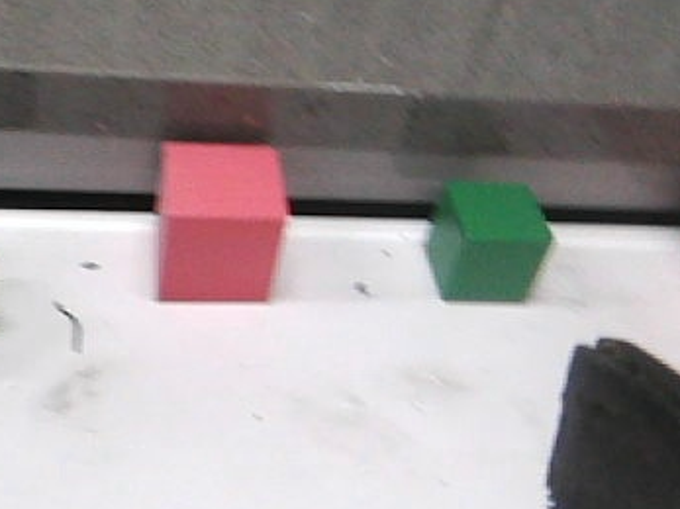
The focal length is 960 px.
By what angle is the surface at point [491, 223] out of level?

3°

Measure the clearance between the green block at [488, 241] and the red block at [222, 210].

9 centimetres

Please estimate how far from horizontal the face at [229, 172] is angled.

0°

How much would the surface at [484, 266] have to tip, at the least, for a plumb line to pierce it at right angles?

89°

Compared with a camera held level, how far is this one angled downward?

41°

